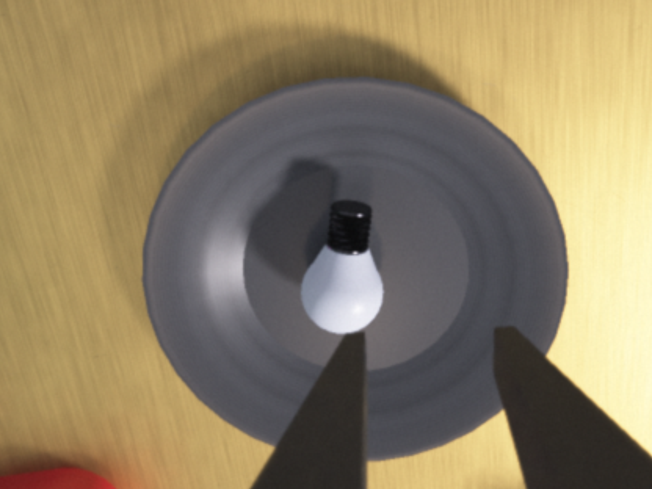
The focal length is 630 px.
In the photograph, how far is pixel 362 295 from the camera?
243 millimetres

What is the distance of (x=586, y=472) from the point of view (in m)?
0.088

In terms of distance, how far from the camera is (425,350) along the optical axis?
0.935 feet

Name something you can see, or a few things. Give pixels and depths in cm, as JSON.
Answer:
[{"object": "bulb", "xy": [344, 273], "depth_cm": 24.2}, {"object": "plate", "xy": [428, 246], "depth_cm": 26.5}]

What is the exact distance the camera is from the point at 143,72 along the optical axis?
0.816ft

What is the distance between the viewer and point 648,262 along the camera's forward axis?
0.266 meters

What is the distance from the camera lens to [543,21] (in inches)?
9.09

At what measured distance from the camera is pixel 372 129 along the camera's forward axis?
239mm
